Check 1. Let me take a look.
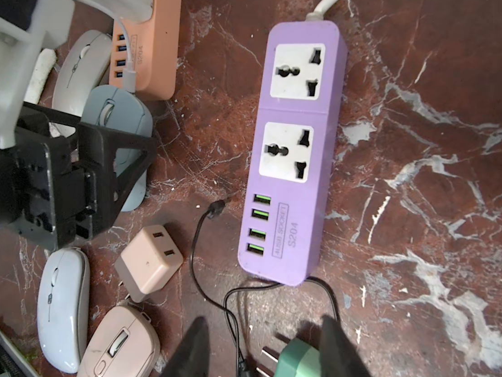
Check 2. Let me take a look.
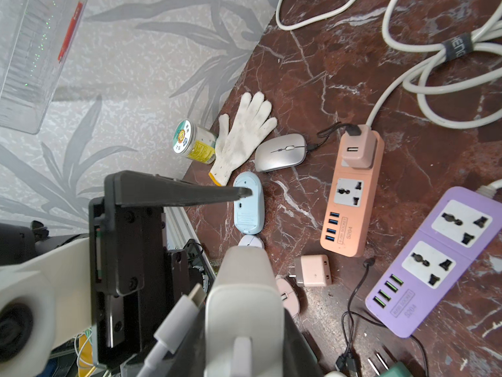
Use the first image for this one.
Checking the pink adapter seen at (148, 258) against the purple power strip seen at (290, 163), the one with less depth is the purple power strip.
